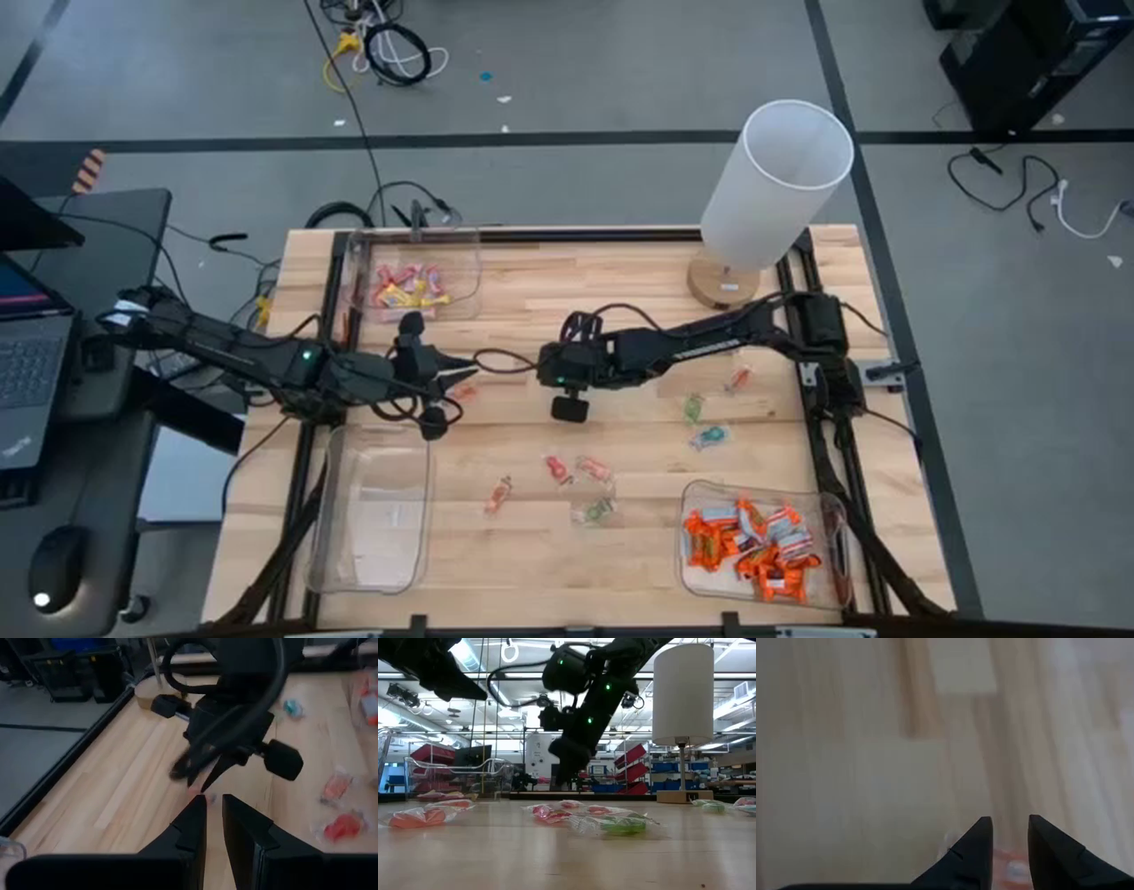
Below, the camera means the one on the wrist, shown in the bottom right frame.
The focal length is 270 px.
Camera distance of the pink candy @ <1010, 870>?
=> ~6.0in
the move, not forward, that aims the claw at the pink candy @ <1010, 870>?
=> 0.3in to the right, then 1.8in down
